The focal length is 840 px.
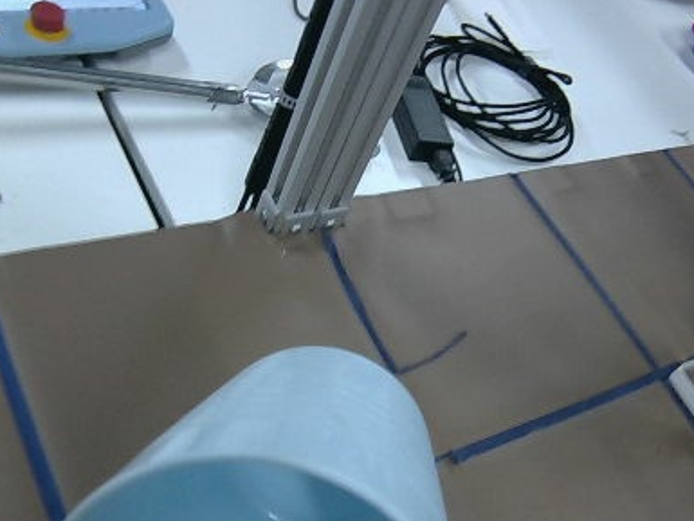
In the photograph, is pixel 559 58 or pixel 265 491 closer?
pixel 265 491

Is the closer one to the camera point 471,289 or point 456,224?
point 471,289

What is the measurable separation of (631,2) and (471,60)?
1.424 feet

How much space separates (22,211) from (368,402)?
0.572 m

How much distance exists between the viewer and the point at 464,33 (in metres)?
1.081

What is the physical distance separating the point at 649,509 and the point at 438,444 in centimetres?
17.4

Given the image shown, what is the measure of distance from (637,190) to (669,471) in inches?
13.30

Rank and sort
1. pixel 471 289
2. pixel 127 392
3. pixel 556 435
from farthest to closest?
pixel 471 289
pixel 556 435
pixel 127 392

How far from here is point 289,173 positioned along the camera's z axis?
604 millimetres

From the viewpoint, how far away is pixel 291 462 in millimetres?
140

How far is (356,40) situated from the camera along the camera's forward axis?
0.516m

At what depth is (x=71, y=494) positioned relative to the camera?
479mm

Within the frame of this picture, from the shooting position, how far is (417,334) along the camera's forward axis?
0.641m

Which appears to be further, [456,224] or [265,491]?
[456,224]

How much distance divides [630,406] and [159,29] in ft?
1.843

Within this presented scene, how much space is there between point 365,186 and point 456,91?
223mm

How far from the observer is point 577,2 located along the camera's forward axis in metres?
1.262

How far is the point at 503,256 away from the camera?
0.732 m

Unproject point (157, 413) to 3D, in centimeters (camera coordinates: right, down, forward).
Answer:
(-11.9, 9.6, 52.8)

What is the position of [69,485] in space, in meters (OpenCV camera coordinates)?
(-0.158, 0.129, 0.481)

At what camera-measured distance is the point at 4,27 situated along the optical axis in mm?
765

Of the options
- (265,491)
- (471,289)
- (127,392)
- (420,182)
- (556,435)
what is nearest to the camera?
(265,491)

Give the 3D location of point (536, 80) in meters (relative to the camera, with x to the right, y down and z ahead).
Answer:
(0.239, -0.227, 1.060)
